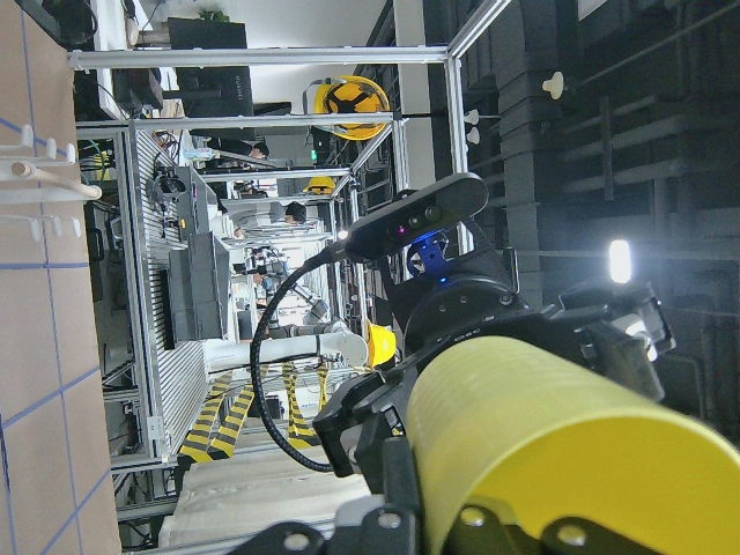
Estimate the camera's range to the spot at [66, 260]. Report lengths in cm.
Depth: 108.3 centimeters.
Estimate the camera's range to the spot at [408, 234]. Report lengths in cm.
Depth: 30.4 centimeters.
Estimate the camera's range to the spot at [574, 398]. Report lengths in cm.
Depth: 13.0 centimeters.
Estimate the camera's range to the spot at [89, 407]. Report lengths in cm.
Depth: 112.3 centimeters.
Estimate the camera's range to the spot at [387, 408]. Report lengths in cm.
Depth: 22.1 centimeters.
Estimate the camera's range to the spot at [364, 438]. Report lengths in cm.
Depth: 20.4 centimeters.
